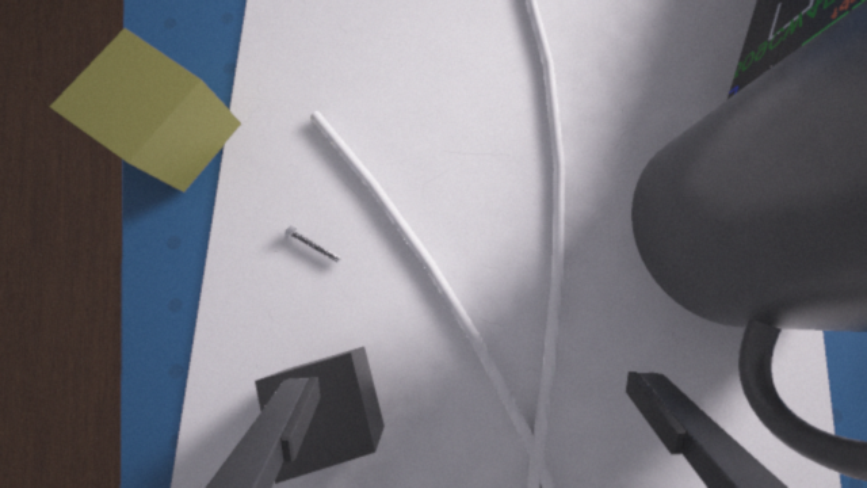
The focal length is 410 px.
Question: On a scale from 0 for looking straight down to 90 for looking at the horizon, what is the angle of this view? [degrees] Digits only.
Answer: 10

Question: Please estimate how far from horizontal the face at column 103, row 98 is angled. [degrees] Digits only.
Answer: 0

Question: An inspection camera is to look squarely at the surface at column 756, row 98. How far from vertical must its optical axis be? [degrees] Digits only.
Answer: 89

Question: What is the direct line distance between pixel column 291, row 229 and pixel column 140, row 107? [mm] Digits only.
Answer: 71

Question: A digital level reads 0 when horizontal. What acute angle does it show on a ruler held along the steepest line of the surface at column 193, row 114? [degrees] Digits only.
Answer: 90

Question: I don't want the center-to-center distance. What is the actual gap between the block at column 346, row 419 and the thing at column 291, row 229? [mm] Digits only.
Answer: 38

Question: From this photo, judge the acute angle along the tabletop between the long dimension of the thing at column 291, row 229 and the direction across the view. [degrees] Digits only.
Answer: 30

